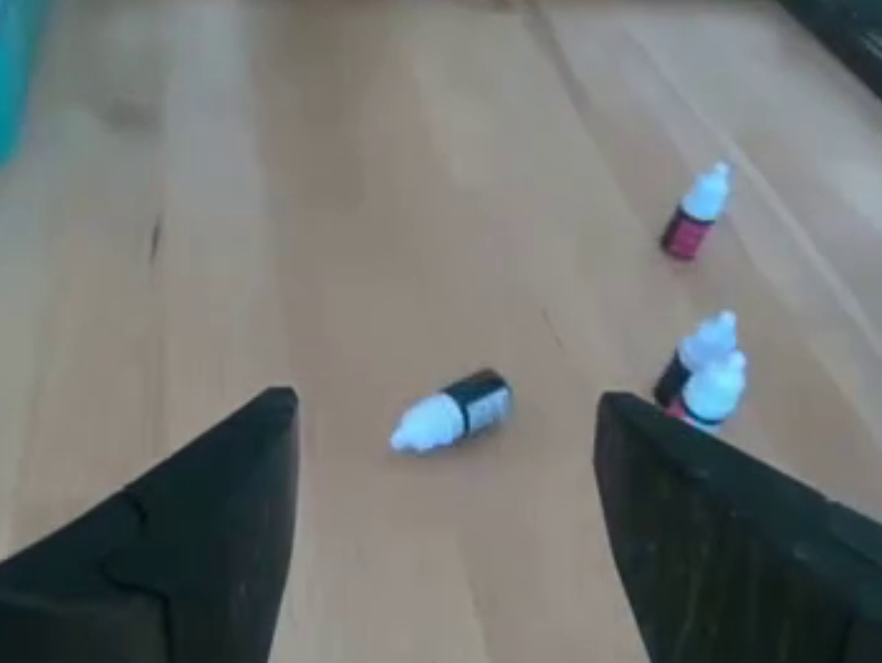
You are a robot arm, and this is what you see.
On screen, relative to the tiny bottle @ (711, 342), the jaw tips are lower.
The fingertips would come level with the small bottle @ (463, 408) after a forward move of 16.5 cm.
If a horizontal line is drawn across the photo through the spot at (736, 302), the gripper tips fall below it.
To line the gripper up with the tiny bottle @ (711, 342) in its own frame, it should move 11.8 cm to the right and 6.6 cm down.
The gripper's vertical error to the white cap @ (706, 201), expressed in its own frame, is 3.5 cm down.
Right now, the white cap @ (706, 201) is 31.6 cm from the gripper tips.
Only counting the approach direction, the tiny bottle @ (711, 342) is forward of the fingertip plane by 18.3 cm.
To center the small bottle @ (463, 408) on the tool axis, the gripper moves 2.4 cm to the right and 8.4 cm down.
